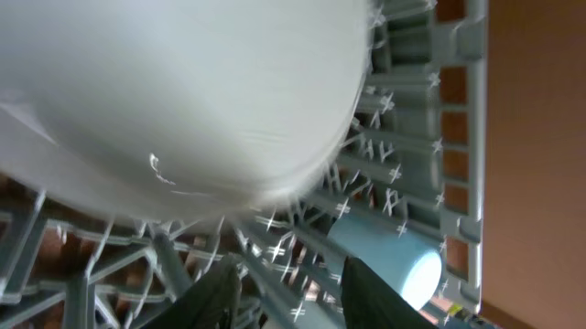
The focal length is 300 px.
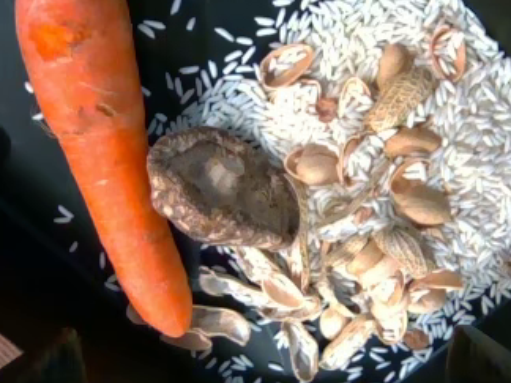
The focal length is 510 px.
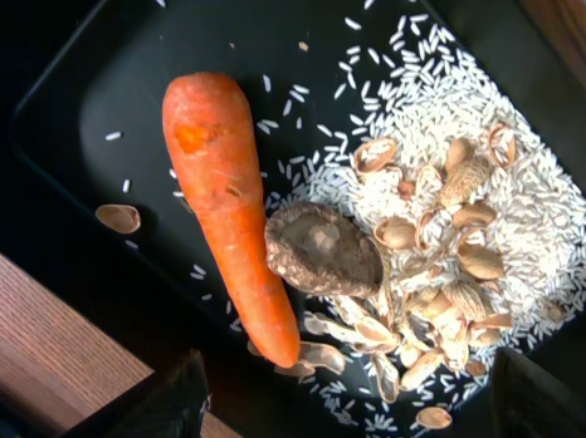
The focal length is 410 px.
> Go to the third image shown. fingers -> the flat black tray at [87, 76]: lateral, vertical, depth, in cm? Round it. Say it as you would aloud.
left eleven centimetres, up five centimetres, forward eleven centimetres
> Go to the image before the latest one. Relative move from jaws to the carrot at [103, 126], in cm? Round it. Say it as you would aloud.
left five centimetres, up two centimetres, forward seven centimetres
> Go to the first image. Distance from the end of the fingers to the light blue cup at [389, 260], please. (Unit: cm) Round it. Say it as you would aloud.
eighteen centimetres
